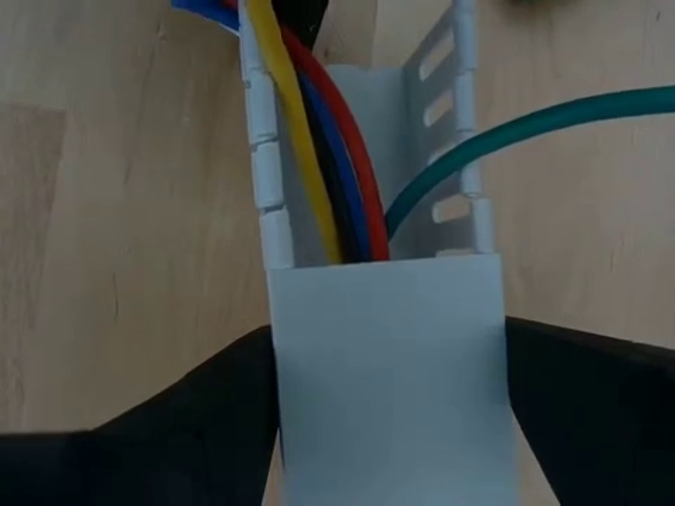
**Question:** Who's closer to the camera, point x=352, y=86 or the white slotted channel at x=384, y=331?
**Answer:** The white slotted channel at x=384, y=331

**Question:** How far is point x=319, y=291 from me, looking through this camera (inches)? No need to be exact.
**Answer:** About 3 inches

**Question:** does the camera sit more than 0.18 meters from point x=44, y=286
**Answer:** No

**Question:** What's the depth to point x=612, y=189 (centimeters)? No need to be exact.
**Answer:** About 15 centimeters

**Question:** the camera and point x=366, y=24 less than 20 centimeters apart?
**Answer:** Yes

